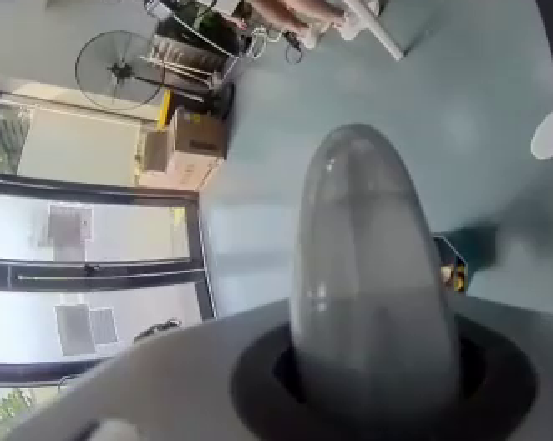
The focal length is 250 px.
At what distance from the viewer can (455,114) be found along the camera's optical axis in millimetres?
705

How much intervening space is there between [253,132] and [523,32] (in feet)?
6.014

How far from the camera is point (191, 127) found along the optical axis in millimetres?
2296

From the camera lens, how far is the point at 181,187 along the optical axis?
9.169 ft

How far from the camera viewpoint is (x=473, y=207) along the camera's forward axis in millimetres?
671

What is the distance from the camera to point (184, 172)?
8.312ft

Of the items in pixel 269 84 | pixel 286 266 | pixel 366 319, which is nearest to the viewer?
pixel 366 319

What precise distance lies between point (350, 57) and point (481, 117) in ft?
2.784

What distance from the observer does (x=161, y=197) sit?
2760mm

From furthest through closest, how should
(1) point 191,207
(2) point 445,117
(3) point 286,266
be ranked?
(1) point 191,207 → (3) point 286,266 → (2) point 445,117

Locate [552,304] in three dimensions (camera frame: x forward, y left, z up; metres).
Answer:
(0.466, -0.767, -0.319)

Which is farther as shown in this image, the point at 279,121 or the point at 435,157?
the point at 279,121

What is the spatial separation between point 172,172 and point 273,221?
4.626 feet

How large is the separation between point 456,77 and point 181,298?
2.842 meters

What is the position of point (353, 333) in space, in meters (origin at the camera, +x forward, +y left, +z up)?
(0.072, -0.021, -0.034)

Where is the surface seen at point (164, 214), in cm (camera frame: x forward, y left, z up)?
(277.2, 118.0, 3.2)

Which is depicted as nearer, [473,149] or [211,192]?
[473,149]

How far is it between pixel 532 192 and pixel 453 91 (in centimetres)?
49.2

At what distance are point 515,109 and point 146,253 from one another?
295.7 cm

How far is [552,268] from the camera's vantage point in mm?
466

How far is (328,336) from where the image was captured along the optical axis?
0.076 m

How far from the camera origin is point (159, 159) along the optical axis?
7.998 ft

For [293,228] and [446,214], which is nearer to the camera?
[446,214]
